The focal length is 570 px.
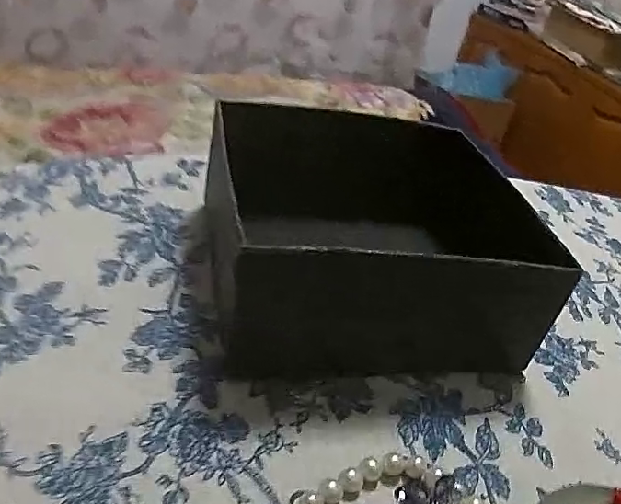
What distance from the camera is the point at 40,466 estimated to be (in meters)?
0.153

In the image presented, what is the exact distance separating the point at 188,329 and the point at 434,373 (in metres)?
0.098

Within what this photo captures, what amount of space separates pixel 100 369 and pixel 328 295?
8.6 cm

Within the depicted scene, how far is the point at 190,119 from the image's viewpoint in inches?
44.87

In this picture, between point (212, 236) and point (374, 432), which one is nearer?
point (374, 432)

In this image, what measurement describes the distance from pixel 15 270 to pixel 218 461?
13.5 centimetres

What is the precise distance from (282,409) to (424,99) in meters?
1.438

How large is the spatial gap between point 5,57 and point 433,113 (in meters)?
1.489

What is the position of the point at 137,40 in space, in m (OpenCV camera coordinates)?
(-0.630, -0.800, 1.906)

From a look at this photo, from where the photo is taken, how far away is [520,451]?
191mm

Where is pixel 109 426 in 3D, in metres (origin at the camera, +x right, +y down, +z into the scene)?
(-0.067, 0.053, 0.171)

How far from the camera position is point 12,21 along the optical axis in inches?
66.75

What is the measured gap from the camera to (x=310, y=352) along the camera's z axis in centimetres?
19.4

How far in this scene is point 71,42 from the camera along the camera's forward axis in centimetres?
182.5

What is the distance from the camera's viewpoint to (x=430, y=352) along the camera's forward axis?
0.206m

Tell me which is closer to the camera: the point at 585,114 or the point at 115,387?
the point at 115,387

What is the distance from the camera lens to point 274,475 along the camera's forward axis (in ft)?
0.543

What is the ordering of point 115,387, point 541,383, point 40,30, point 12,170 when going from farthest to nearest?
point 40,30, point 12,170, point 541,383, point 115,387

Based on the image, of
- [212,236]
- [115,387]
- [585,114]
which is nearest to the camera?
[115,387]

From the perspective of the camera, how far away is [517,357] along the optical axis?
0.218m

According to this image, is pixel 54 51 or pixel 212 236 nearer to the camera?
pixel 212 236

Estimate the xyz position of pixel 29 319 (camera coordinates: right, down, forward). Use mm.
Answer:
(-112, 20, 205)

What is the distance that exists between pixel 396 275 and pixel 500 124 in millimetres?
1900
